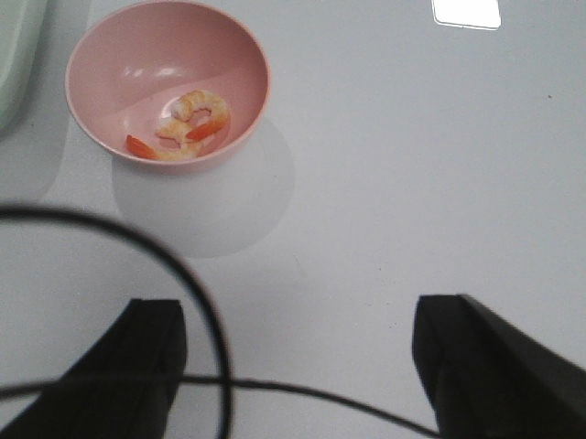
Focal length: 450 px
Prompt: The surface at (460, 26) from the surface at (123, 222), distance in cm?
Response: 35.4 cm.

Prompt: The surface at (482, 173) from the surface at (336, 408), distance in cm?
Response: 21.9 cm.

Prompt: The surface at (211, 334) from the surface at (86, 198), distance in cm?
Response: 13.5 cm.

Prompt: What's the depth to the surface at (123, 222) in cm?
Response: 32.5 cm.

Prompt: Please report the distance between the lens and the surface at (211, 334). Answer in cm.
Response: 30.2 cm.

Prompt: Which of the surface at (336, 408) and the surface at (460, 26) is at the front, depth-wise?
Response: The surface at (336, 408).

Prompt: So which is further, the surface at (146, 273) or the surface at (482, 173)?
Response: The surface at (482, 173).

Prompt: What's the camera's distance to the surface at (86, 198) in cm?
Response: 32.9 cm.

